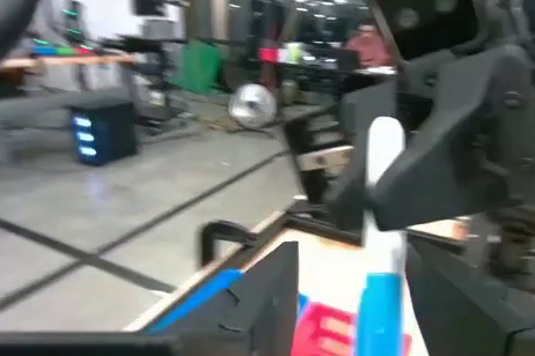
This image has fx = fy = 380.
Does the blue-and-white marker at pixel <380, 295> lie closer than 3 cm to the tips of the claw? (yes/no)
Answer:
yes
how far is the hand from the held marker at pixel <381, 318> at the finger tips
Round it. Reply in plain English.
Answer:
The held marker at pixel <381, 318> is located 0.02 m from the end effector's fingertips.
